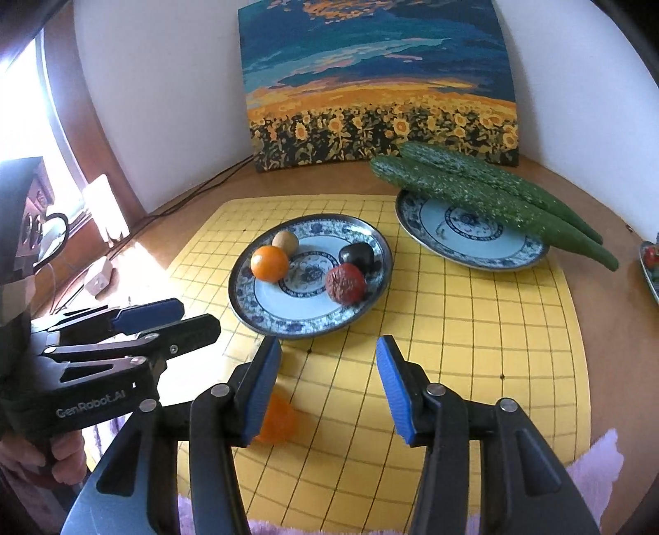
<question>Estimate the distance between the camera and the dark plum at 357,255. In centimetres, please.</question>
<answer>20.3</answer>
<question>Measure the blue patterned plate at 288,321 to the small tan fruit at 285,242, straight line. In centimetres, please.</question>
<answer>7.8</answer>
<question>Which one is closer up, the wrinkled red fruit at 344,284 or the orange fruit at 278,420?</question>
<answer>orange fruit</answer>
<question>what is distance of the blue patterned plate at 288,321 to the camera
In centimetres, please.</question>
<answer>19.5</answer>
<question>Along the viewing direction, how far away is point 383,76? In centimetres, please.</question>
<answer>31.2</answer>
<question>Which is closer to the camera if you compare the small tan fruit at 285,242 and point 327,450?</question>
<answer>point 327,450</answer>
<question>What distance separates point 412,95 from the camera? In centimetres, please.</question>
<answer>32.0</answer>
